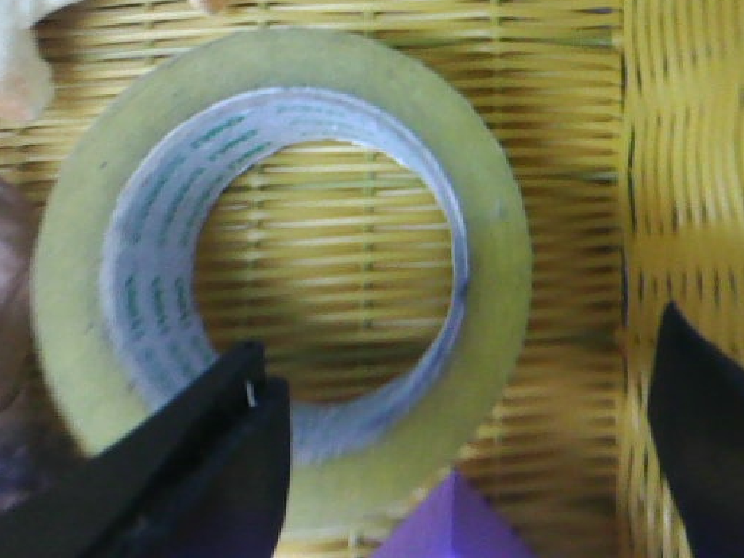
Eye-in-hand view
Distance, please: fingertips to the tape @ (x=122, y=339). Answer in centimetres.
8.8
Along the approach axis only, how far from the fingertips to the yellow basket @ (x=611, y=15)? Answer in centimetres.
12.9
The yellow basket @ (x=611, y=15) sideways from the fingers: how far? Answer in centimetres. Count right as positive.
4.6
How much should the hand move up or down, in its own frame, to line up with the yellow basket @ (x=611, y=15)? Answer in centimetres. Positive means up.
4.5
